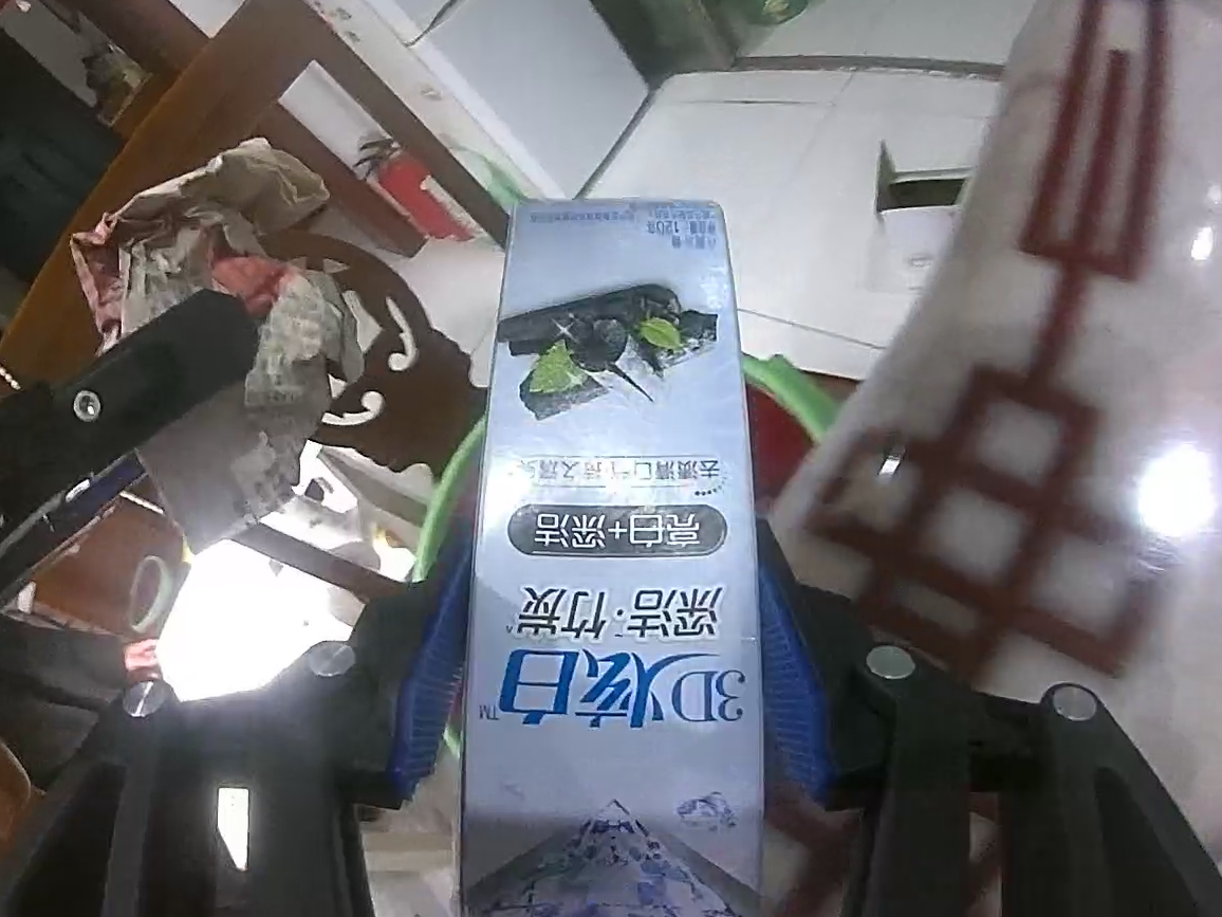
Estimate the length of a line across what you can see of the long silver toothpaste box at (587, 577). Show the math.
True span ≈ 4.7 cm
Edge pixels: (471, 577), (758, 577)
Apparent span = 758 − 471 = 287 px
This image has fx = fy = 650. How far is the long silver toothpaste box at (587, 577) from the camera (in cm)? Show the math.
Distance from the camera = focal length × true span ÷ apparent span = 650 × 4.7 ÷ 287 = 10.6 cm
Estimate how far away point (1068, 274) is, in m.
0.160
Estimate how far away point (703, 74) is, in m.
1.672
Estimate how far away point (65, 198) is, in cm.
215.2
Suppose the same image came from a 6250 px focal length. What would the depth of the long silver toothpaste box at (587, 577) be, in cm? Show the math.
Distance from the camera = focal length × true span ÷ apparent span = 6250 × 4.7 ÷ 287 = 102.4 cm
